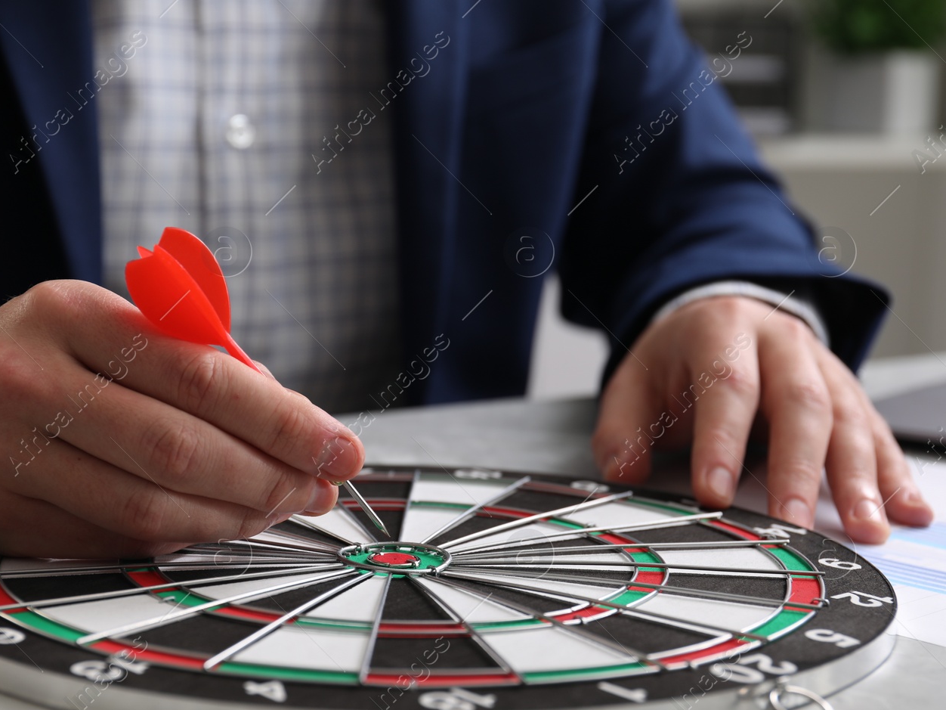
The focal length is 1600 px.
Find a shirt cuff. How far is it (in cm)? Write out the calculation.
Location: (755, 294)
Edges: (666, 302), (818, 312)
Apparent span = √((818 - 666)² + (312 - 302)²) = 152 px
True span ≈ 6.4 cm
Depth = focal length · true span / apparent span = 1600 · 6.4 / 152 = 67.4 cm
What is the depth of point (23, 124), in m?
0.680
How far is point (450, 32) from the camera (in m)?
0.795
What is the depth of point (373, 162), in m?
0.831
